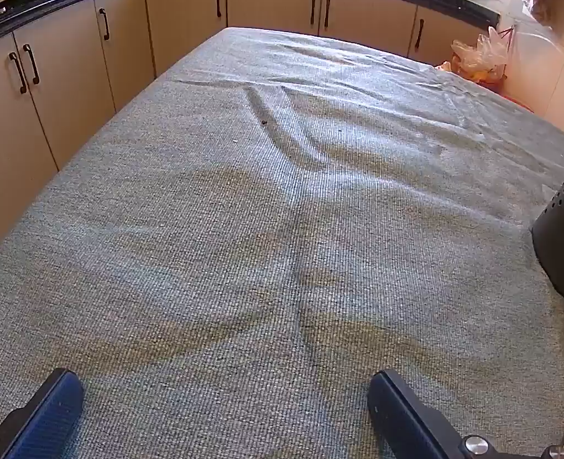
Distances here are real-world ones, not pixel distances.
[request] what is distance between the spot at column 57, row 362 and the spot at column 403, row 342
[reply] 13.5 centimetres
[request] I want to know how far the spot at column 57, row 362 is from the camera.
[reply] 9.7 centimetres
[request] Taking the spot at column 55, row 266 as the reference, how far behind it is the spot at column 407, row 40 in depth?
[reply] 102.1 centimetres
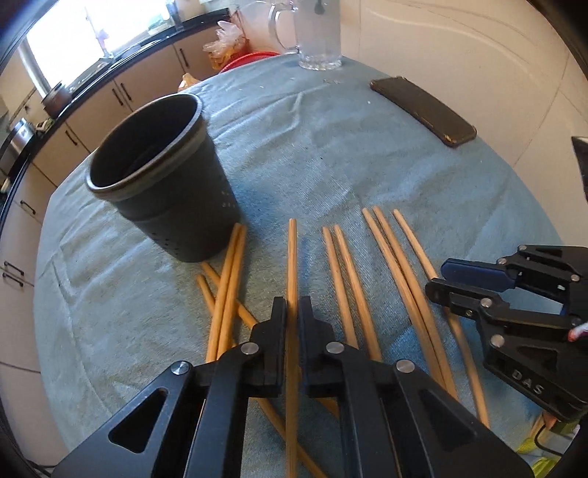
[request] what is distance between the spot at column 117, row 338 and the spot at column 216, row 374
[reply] 15.5 centimetres
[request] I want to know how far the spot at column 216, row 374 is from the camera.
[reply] 6.5 centimetres
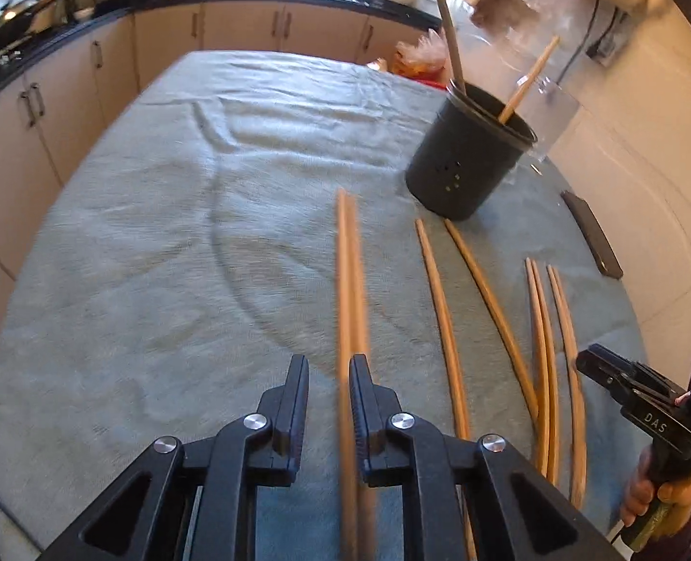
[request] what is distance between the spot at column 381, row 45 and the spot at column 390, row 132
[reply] 120.9 centimetres
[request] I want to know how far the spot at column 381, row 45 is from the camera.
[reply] 106.3 centimetres
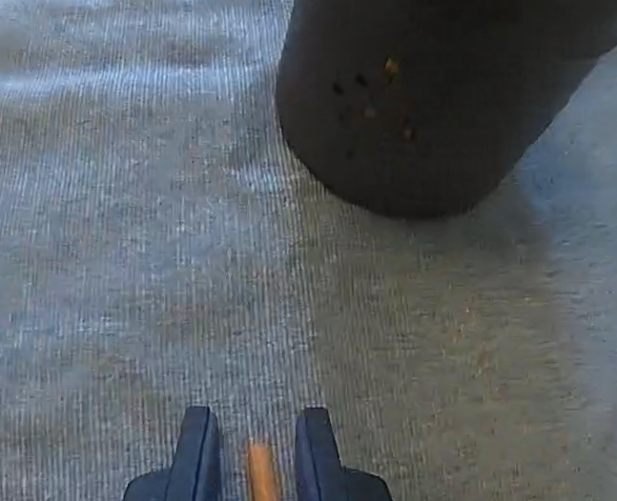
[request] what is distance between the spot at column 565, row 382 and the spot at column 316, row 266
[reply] 7.6 centimetres
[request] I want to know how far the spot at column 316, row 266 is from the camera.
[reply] 15.0 centimetres
